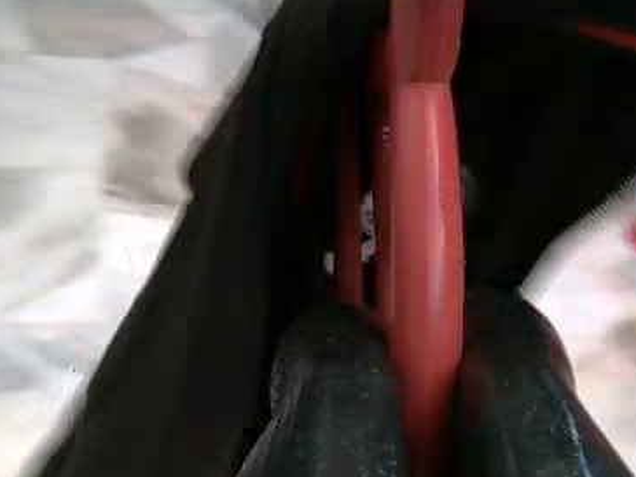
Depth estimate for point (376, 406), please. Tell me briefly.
I'd say 68 mm.

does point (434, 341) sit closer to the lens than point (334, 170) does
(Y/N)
Y

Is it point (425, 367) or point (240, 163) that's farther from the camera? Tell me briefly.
Point (240, 163), by depth.

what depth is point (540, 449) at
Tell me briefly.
It's 60 mm away.

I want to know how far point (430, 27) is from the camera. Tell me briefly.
80 mm or so.

